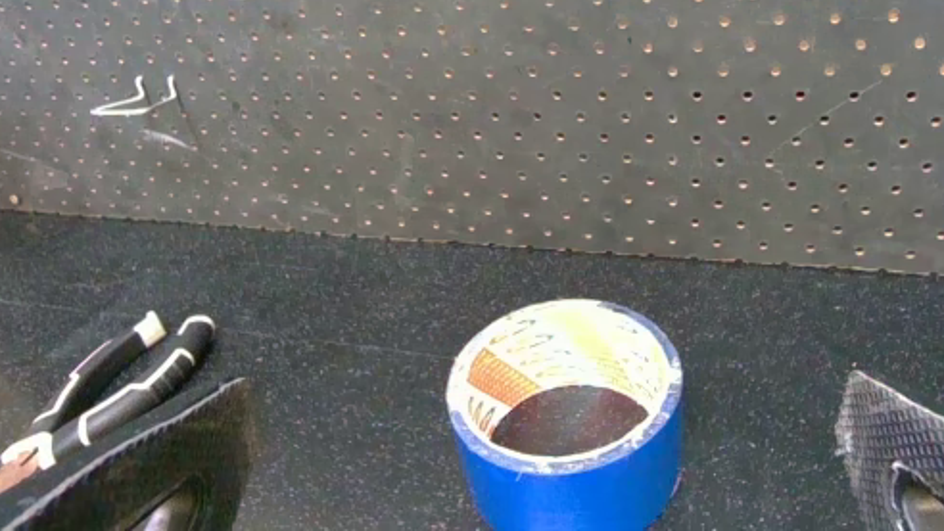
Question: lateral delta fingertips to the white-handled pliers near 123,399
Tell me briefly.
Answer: Roughly 22.6 centimeters to the left for the white-handled pliers near 123,399.

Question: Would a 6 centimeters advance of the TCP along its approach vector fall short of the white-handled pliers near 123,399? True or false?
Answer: True.

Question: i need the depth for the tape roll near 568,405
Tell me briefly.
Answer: It's 30.6 centimeters away.

